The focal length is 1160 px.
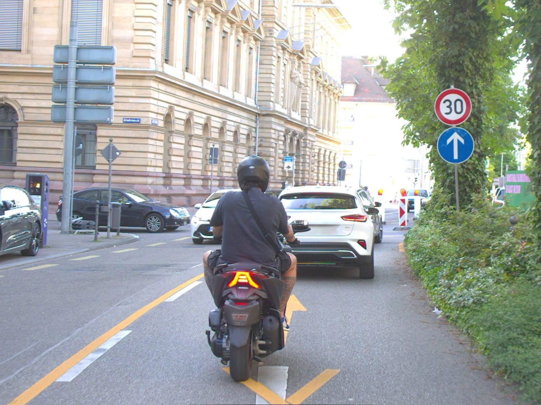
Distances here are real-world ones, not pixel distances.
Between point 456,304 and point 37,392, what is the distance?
6.28m

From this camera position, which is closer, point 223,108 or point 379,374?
point 379,374

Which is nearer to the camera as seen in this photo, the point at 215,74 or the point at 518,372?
the point at 518,372

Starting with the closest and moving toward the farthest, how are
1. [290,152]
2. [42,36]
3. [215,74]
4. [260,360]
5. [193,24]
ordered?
1. [260,360]
2. [42,36]
3. [193,24]
4. [215,74]
5. [290,152]

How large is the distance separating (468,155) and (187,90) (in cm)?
3211

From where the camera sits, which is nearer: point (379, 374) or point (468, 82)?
point (379, 374)

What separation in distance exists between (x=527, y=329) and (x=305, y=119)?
66.9 metres

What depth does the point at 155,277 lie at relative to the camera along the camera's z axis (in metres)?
18.7

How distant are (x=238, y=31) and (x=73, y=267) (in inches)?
1544

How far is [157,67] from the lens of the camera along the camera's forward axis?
1812 inches

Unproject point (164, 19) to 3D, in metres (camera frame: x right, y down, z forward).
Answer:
(-4.23, -7.28, 46.25)

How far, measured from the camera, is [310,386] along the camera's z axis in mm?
8709

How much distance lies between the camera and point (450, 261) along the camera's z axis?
51.4 ft

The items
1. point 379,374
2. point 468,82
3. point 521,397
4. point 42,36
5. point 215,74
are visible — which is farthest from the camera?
point 215,74

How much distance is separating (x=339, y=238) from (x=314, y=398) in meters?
9.32

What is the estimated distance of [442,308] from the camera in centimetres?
1417

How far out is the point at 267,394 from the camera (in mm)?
8402

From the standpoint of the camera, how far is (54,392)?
329 inches

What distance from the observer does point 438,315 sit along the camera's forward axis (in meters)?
13.6

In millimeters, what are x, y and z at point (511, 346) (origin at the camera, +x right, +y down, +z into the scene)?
(1835, 1091, 8820)

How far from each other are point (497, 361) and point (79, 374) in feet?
11.4

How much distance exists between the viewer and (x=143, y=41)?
151 feet

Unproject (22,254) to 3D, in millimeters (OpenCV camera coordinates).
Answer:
(-5193, 1083, 24267)
